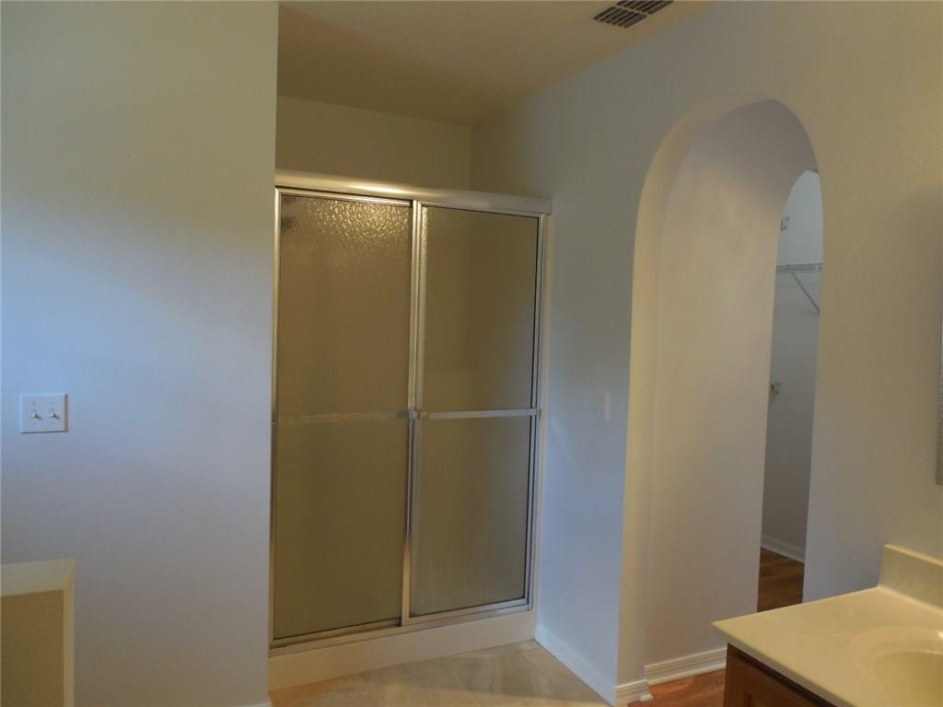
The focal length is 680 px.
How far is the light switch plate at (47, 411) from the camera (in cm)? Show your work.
Edge pixels: (20, 413), (68, 413)
Actual size ≈ 14.3 cm
Apparent size = 68 - 20 = 48 px
Depth = focal length · actual size / apparent size = 680 · 14.3 / 48 = 202.6 cm
